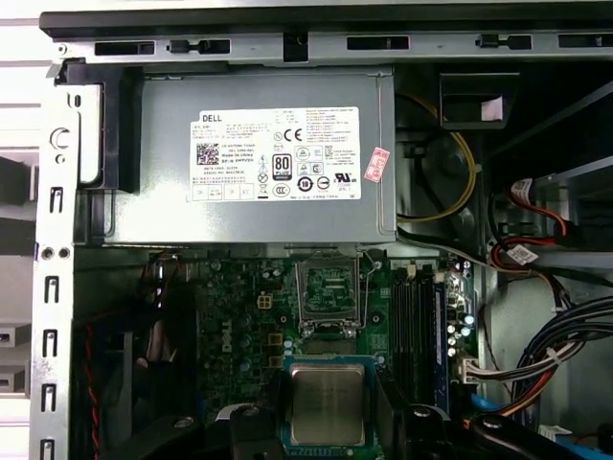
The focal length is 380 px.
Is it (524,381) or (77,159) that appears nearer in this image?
(77,159)

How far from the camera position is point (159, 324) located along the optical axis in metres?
0.223

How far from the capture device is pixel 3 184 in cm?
31.0

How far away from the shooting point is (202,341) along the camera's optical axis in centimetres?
31.0

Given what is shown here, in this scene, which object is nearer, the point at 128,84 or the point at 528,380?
the point at 128,84

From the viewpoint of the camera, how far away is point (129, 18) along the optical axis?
162 millimetres

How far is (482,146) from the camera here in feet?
1.038

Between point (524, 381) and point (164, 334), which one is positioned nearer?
point (164, 334)

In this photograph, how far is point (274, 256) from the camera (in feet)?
1.028

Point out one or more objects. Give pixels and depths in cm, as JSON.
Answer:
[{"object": "green motherboard", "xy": [239, 316], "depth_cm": 30.9}, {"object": "cpu", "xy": [327, 402], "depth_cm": 14.8}]

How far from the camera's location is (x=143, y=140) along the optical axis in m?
0.174

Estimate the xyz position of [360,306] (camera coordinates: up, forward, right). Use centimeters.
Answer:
(-5.8, 30.7, 4.3)

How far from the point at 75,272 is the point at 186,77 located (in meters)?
0.100

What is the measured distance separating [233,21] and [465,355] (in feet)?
0.907

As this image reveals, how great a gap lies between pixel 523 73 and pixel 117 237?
20.4cm

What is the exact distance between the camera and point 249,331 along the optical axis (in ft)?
1.012

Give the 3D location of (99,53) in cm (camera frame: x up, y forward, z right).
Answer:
(8.1, 16.7, -9.3)

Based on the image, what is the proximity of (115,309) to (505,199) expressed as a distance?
294mm
